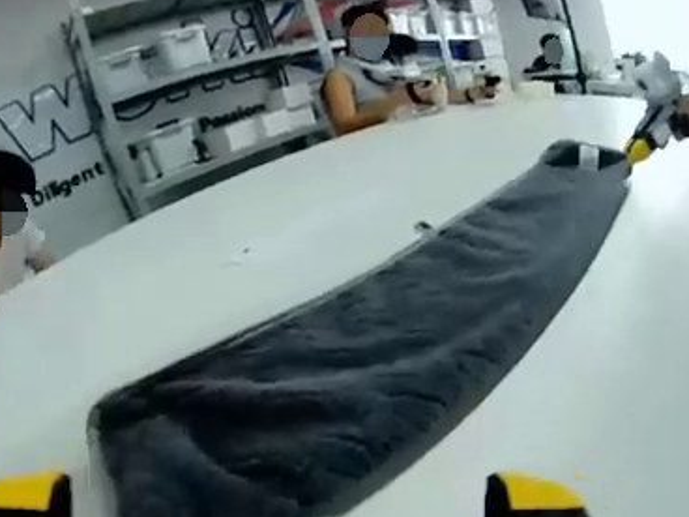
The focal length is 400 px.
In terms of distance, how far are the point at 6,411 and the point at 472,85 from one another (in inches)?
66.73

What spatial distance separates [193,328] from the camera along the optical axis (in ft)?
1.17

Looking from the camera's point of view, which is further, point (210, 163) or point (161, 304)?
point (210, 163)

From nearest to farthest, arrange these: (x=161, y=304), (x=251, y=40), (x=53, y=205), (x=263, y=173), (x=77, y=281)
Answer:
(x=161, y=304)
(x=77, y=281)
(x=263, y=173)
(x=53, y=205)
(x=251, y=40)

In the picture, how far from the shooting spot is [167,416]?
0.20 m

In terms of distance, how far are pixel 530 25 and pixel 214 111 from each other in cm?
446.6

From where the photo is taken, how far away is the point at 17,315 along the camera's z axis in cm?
53.6

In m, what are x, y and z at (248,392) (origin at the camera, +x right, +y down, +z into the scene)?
(-0.053, 0.075, 0.207)

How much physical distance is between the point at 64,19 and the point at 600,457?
3069 millimetres

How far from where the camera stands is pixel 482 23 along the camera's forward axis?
4106 millimetres

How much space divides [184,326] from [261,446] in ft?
0.75

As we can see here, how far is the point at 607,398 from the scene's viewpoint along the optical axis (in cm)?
18.4

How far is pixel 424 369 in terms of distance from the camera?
8.29 inches

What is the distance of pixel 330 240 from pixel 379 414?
31.0cm

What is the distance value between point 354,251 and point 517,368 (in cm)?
23.7

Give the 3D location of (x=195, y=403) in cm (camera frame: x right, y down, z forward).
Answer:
(-8.7, 8.5, 20.8)

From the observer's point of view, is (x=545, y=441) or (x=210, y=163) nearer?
(x=545, y=441)

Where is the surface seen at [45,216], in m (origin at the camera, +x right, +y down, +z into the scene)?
(-1.880, -0.325, 1.974)

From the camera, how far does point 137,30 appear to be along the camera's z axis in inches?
83.17

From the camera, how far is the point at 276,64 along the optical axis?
292.8 centimetres

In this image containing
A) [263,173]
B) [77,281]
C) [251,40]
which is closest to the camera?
[77,281]

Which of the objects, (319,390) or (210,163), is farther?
(210,163)

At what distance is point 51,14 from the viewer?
1691 millimetres
